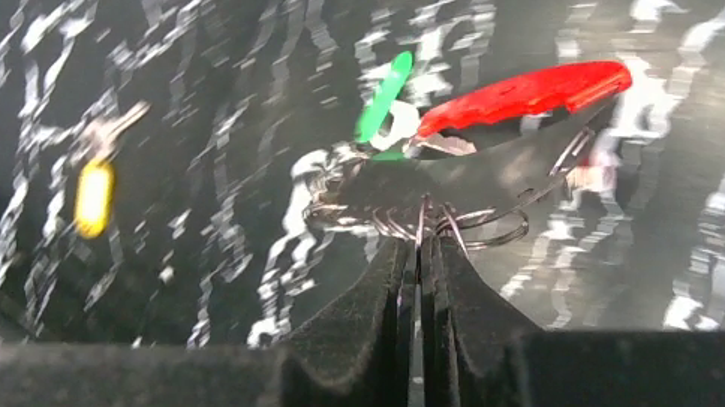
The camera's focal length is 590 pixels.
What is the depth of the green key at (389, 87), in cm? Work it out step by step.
True size ≈ 5.3 cm
Endpoints: (358, 143), (409, 52)
Size in pixels = √((409 - 358)² + (143 - 52)²) = 104 px
Depth = focal length · true size / size in pixels = 590 · 5.3 / 104 = 30.1 cm
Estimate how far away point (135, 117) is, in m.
0.356
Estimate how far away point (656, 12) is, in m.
0.257
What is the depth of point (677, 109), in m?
0.258
